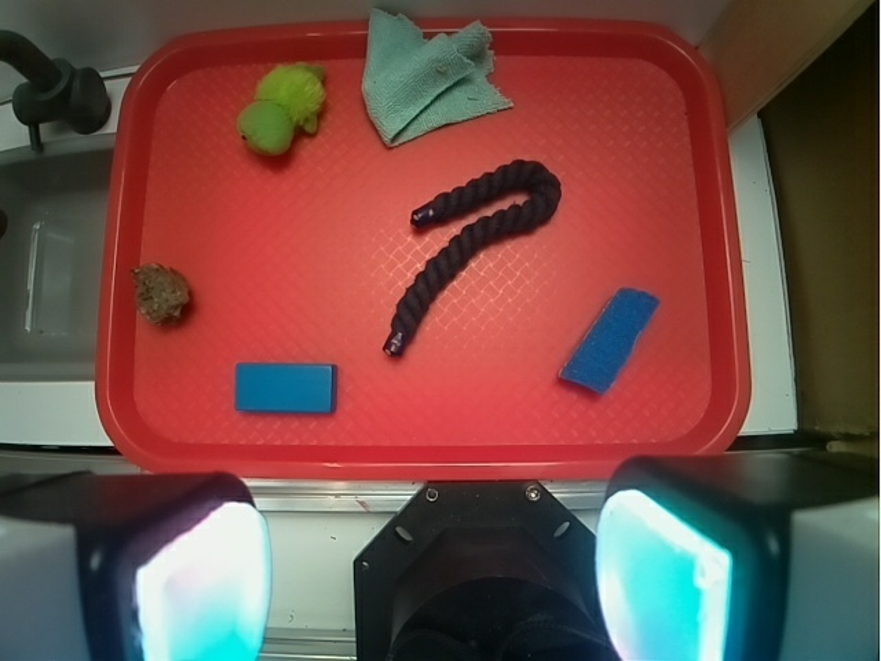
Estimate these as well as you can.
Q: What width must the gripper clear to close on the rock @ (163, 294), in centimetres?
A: 3.3 centimetres
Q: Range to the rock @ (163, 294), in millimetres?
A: 288 millimetres
